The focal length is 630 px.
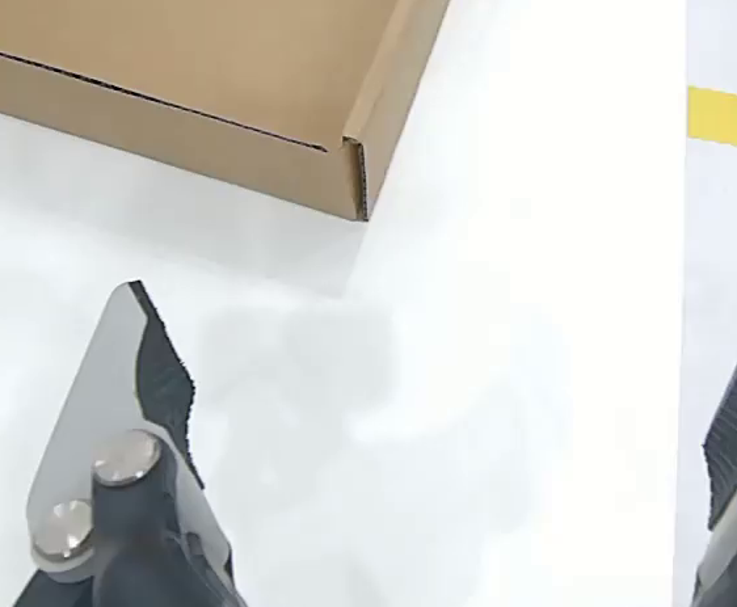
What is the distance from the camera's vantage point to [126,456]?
0.298 ft

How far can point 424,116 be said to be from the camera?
10.91 inches

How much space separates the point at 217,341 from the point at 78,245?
6.7 centimetres

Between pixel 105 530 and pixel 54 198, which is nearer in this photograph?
pixel 105 530

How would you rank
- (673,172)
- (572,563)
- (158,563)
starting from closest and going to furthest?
(158,563) < (572,563) < (673,172)

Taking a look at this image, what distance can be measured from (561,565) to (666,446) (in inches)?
2.30

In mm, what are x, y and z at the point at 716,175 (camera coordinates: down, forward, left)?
(-145, 702, -417)

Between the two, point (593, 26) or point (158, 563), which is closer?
point (158, 563)

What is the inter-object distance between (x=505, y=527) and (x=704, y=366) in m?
0.53

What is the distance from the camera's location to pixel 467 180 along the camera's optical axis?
0.27m

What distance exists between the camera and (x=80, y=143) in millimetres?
278

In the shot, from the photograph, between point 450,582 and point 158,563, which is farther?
point 450,582

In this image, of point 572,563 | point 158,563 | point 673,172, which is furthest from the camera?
point 673,172

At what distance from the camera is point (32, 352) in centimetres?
25.6

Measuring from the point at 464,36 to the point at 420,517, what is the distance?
205 millimetres

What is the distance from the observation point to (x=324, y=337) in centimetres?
25.1

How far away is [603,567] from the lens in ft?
0.75

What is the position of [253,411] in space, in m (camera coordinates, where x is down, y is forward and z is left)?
(0.038, 0.245, 0.039)

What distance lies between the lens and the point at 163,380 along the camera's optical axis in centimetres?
10.8

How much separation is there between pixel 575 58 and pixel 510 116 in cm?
4.8

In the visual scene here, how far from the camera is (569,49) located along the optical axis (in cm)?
28.4

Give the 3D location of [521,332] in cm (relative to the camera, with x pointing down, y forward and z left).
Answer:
(1.4, 24.8, -5.9)

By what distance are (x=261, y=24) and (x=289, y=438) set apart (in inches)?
6.89
